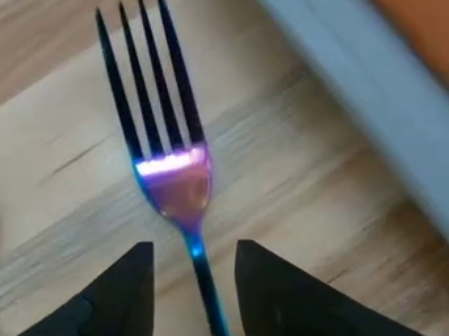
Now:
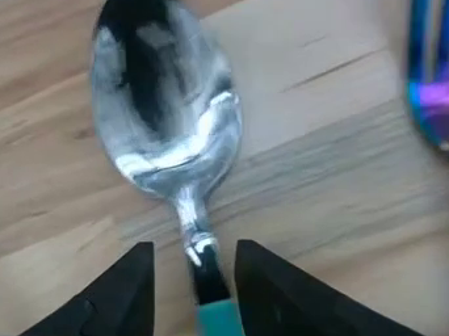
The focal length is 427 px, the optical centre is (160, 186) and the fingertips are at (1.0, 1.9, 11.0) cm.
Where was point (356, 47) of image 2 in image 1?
[89, 138]
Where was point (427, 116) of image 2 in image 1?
[149, 187]
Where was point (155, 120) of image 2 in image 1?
out of view
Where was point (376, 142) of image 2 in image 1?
[116, 216]
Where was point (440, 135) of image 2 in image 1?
[159, 202]
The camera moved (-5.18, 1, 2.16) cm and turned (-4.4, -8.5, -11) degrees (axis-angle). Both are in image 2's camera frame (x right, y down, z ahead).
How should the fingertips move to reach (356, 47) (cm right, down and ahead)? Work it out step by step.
In image 1: (89, 138)
Lens distortion: small
With the camera's turn undone = (89, 138) rotated by (4.4, 8.5, 11) degrees = (166, 99)
Shift in x = 166 − 356 = -190 px
Pixels from centre = 166 − 160 = 6 px
Depth = (focal length × move right − pixels from centre × move ahead) / shift = (427 × (-5.18) − 6 × 2.16) / (-190) = (-2211.86 − 12.96) / (-190) = -2224.82 / (-190) = 11.7 cm
Right of the camera = (x − centre x) × depth / focal length = (356 − 160) × 11.7 / 427 = 5.4 cm
Down from the camera = (y − centre y) × depth / focal length = (47 − 186) × 11.7 / 427 = -3.8 cm
Offset = (right, down, depth) − fingertips = (5.4, -3.8, 11.7) − (1.0, 1.9, 11.0) = (4.4, -5.7, 0.7) cm
Would closing now pinch that exact spot? no
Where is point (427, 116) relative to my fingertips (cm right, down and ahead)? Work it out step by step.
In image 1: (149, 187)
Lens distortion: small
With the camera's turn undone = (149, 187) rotated by (4.4, 8.5, 11) degrees = (215, 158)
Shift in x = 215 − 427 = -212 px
Pixels from centre = 215 − 160 = 55 px
Depth = (focal length × move right − pixels from centre × move ahead) / shift = (427 × (-5.18) − 55 × 2.16) / (-212) = (-2211.86 − 118.8) / (-212) = -2330.66 / (-212) = 11.0 cm
Right of the camera = (x − centre x) × depth / focal length = (427 − 160) × 11.0 / 427 = 6.9 cm
Down from the camera = (y − centre y) × depth / focal length = (116 − 186) × 11.0 / 427 = -1.8 cm
Offset = (right, down, depth) − fingertips = (6.9, -1.8, 11.0) − (1.0, 1.9, 11.0) = (5.9, -3.7, 0.0) cm
Would closing now pinch that exact spot? no
